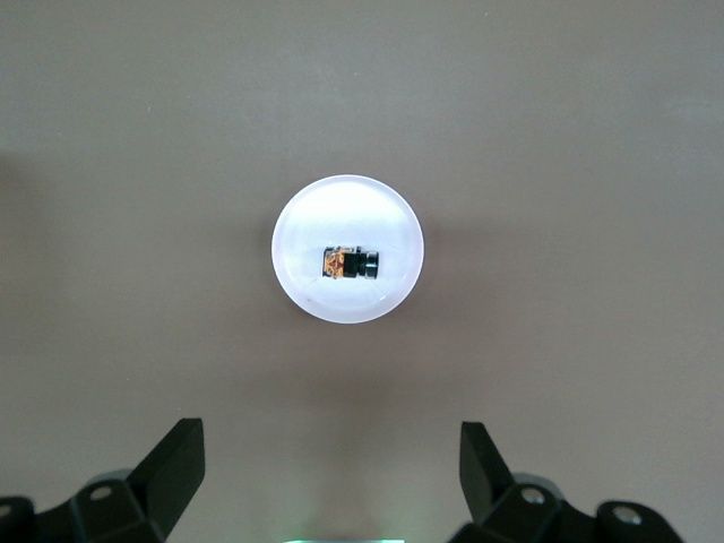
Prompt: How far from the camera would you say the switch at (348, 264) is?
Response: 0.530 meters

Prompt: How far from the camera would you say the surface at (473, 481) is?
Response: 0.130 meters

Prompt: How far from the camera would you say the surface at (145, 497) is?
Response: 0.113 meters

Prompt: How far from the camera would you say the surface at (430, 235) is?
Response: 0.553 meters

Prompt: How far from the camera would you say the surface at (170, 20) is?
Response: 0.483 meters

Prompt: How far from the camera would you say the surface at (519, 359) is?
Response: 0.599 meters

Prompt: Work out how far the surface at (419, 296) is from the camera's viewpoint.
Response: 0.573 meters

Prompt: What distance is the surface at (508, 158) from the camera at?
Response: 0.533 meters

